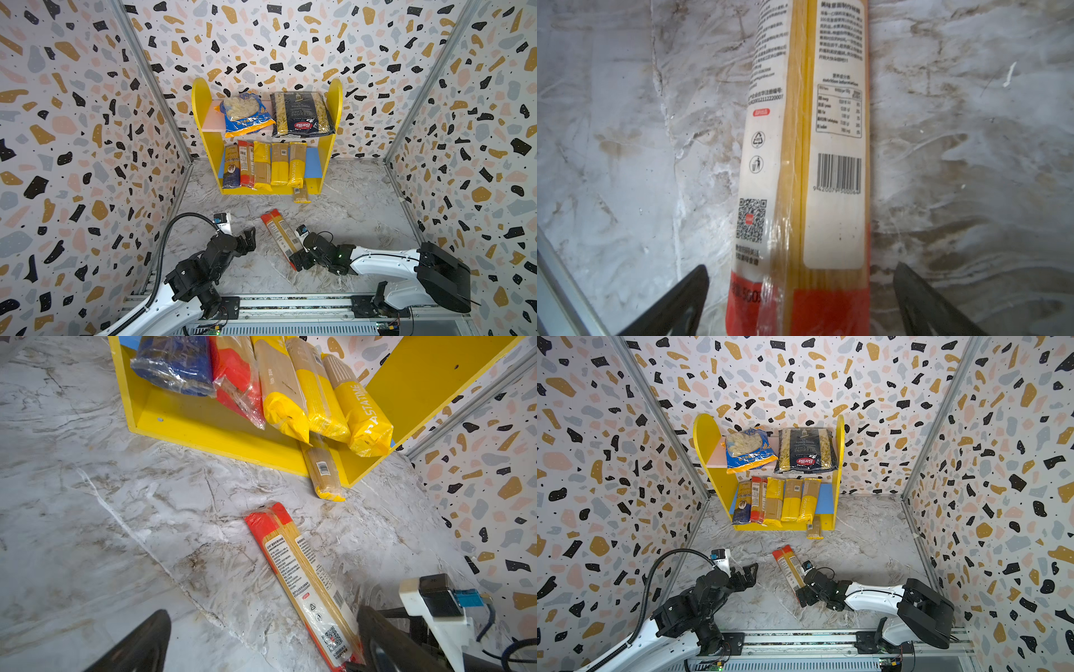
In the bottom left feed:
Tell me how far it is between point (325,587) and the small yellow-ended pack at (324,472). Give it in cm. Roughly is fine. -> 23 centimetres
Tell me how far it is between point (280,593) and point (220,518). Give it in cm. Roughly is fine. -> 15 centimetres
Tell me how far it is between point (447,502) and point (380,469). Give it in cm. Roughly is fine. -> 30 centimetres
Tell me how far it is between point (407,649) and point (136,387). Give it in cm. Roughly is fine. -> 42 centimetres
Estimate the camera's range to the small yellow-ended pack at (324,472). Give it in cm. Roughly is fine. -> 42 centimetres
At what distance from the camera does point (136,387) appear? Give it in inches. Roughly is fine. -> 12 inches
